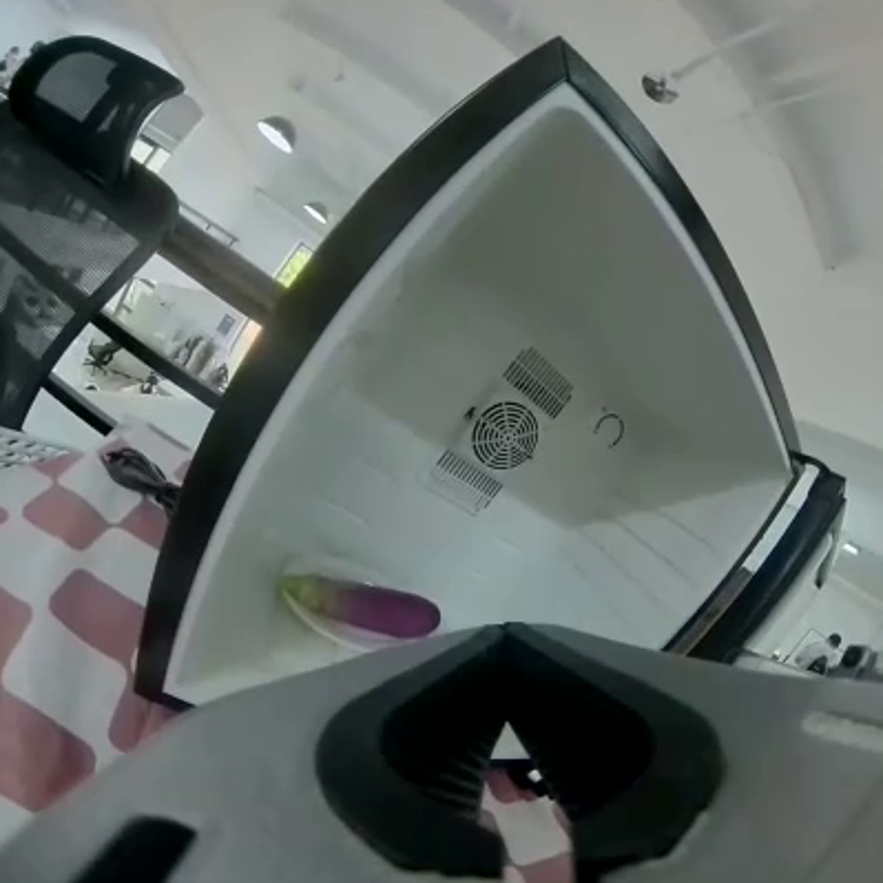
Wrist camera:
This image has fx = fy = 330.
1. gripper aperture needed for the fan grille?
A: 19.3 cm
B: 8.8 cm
B
